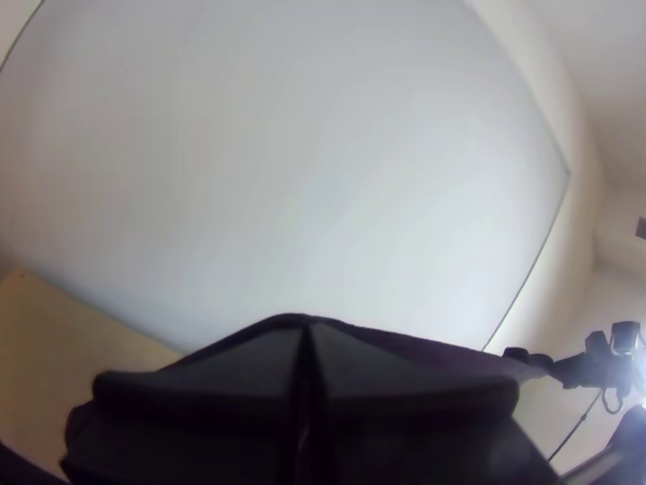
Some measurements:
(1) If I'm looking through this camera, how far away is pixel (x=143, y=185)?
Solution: about 54.9 centimeters
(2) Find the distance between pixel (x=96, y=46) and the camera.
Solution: about 41.9 centimeters
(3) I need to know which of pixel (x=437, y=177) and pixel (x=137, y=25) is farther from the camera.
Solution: pixel (x=437, y=177)
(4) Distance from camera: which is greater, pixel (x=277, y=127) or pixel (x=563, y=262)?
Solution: pixel (x=563, y=262)
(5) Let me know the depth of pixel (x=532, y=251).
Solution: about 109.0 centimeters
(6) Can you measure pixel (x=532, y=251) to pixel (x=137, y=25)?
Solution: about 150.3 centimeters
